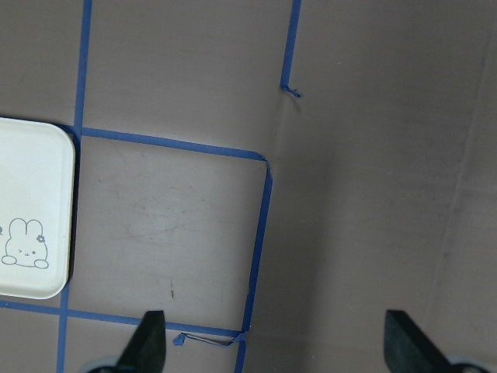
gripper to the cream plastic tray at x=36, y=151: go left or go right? Left, no doubt.
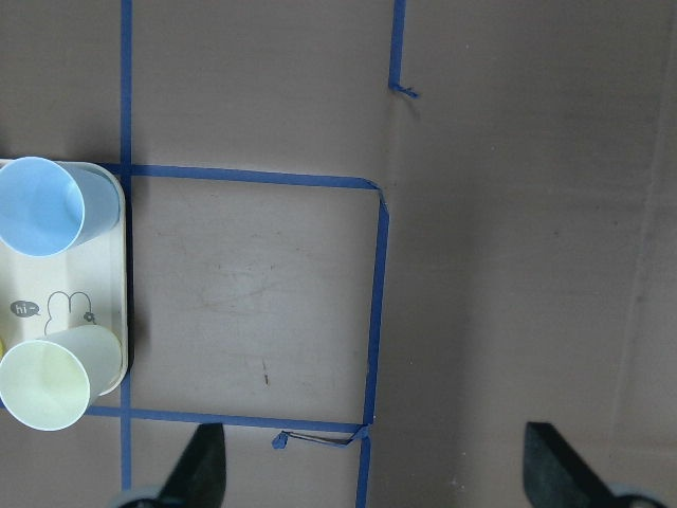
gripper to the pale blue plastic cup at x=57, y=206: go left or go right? Left, no doubt.
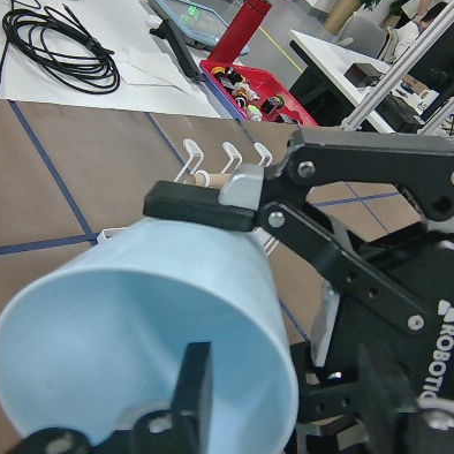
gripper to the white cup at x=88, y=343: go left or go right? Left, no doubt.
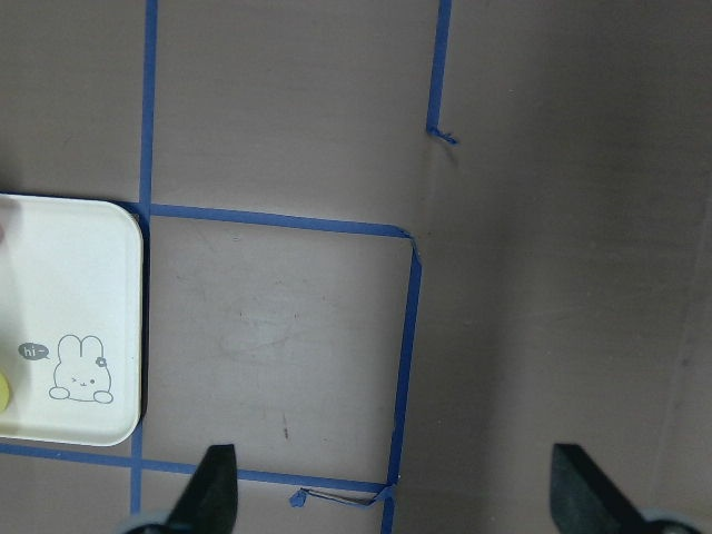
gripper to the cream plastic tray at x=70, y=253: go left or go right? Left, no doubt.
